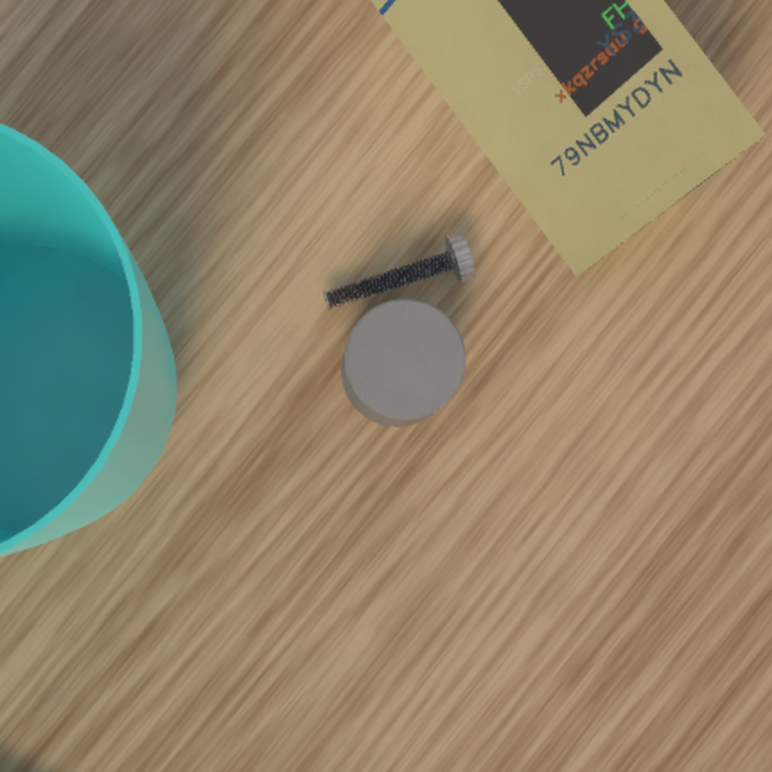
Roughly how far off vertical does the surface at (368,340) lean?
90 degrees
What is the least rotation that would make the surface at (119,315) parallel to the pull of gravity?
90 degrees
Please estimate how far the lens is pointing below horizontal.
84 degrees
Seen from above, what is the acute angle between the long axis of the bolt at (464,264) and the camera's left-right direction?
19 degrees
